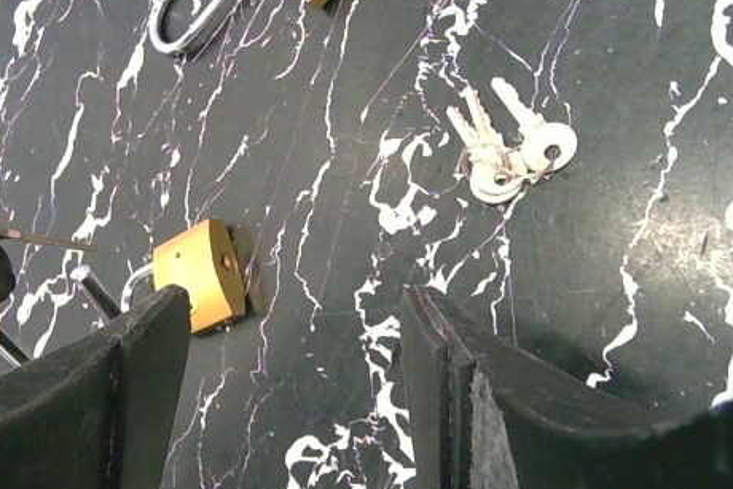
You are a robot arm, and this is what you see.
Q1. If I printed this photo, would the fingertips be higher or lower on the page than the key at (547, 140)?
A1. The fingertips are lower in the photo.

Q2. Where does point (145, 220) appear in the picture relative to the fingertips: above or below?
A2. In the picture, point (145, 220) is above the fingertips.

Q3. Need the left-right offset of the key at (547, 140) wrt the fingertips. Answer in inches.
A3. 3.5 inches right, more or less.

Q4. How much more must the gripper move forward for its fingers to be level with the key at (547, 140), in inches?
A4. Roughly 3.3 inches ahead of the tips.

